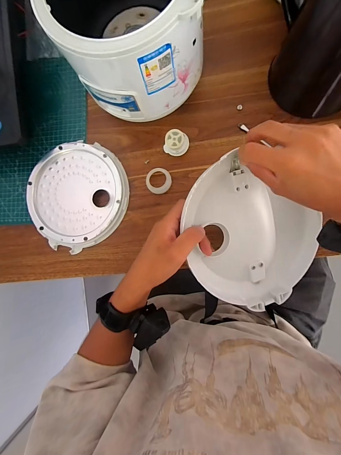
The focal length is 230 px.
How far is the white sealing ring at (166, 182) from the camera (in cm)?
41.6
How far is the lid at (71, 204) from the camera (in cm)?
43.3
